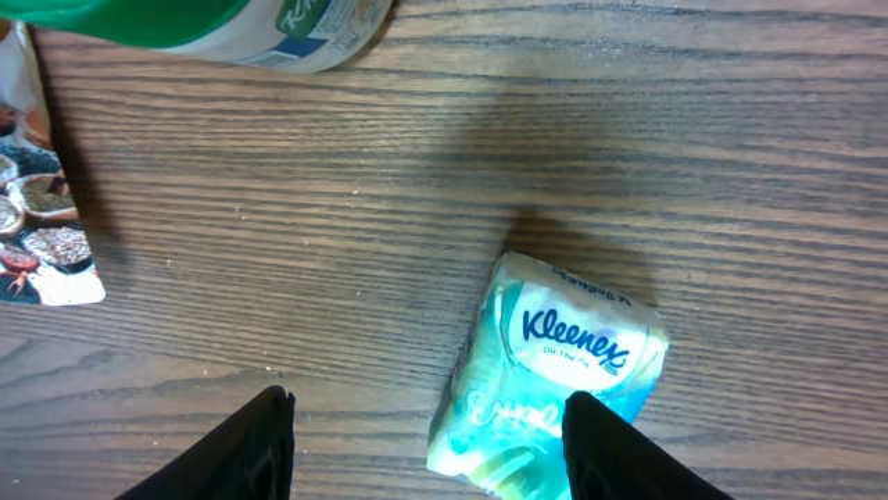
Along the camera's depth axis, is the green lid at pixel (143, 22) closer or farther than the tissue packet at pixel (565, 338)?

Closer

What horizontal direction, left or right, takes the tissue packet at pixel (565, 338) to the green lid at pixel (143, 22) in this picture?

Left

As seen in the frame, should the tissue packet at pixel (565, 338) be carried up or down to reach the green lid at pixel (143, 22)?

Up

